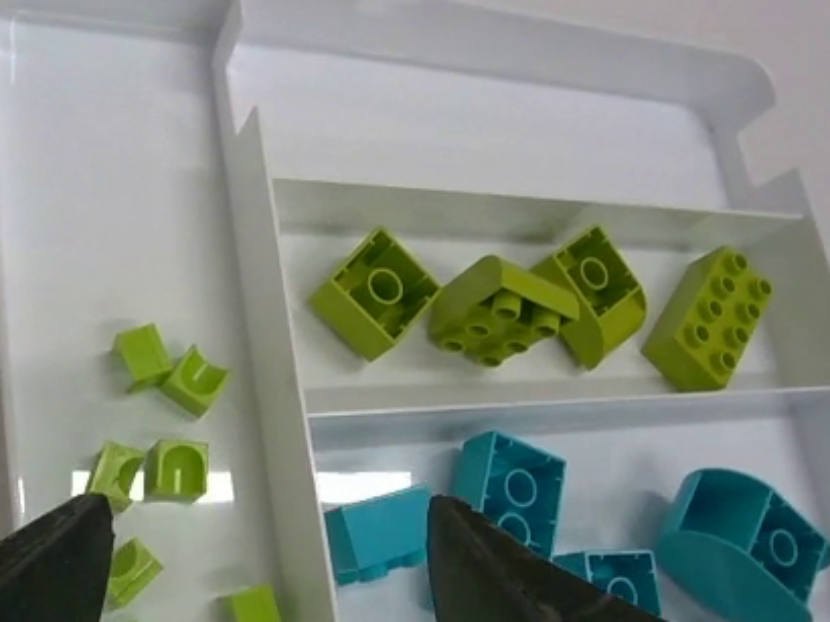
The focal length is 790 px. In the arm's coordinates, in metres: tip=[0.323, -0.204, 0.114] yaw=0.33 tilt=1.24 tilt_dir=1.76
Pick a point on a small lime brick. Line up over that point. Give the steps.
Small lime brick: at (140, 349)
Spot straight below the gripper: (168, 581)
Error right in the picture ≈ -0.016 m
Error up in the picture ≈ 0.068 m
Picture right, in the arm's axes = (cos(yaw), sin(yaw)) = (cos(0.33), sin(0.33)) = (0.946, 0.324)
Picture up, in the arm's axes = (-sin(yaw), cos(yaw)) = (-0.324, 0.946)
Move = error right * picture right + error up * picture up = -0.016 * (0.946, 0.324) + 0.068 * (-0.324, 0.946) = (-0.037, 0.059) m
New position = tip + move = (0.323, -0.204) + (-0.037, 0.059) = (0.286, -0.145) m
Distance to move = sqrt((-0.037)^2 + 0.059^2) = 0.070 m
Lined up before the move (within 0.02 m)? 0.070 >= 0.02, so no
